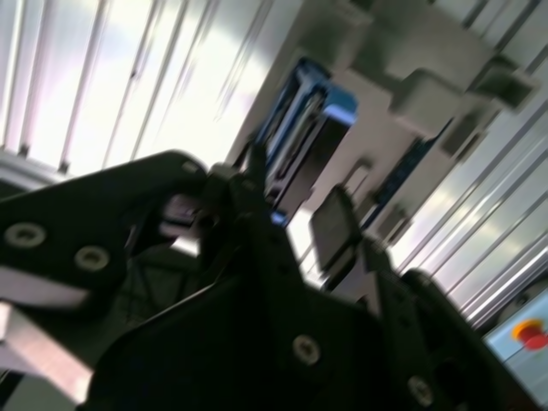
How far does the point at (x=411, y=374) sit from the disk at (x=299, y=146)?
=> 130 millimeters.
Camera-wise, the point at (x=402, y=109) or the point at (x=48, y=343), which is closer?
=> The point at (x=48, y=343).
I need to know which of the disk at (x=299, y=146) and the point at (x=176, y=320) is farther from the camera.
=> The disk at (x=299, y=146).
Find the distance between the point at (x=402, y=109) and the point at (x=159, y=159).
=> 137 millimeters.
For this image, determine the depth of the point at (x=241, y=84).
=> 315 millimeters.
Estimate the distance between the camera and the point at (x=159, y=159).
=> 102 millimeters.
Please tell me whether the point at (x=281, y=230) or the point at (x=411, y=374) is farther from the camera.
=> The point at (x=281, y=230).
